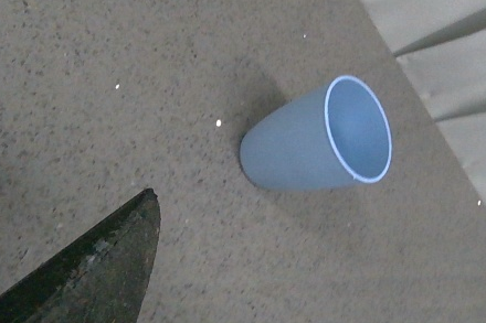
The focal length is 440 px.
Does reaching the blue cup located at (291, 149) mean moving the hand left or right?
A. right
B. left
B. left
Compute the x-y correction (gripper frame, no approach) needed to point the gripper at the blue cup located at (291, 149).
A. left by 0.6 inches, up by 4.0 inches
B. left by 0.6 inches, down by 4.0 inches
B. left by 0.6 inches, down by 4.0 inches
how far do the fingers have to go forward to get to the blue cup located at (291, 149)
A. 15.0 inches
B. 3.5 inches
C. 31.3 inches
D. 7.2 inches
D. 7.2 inches
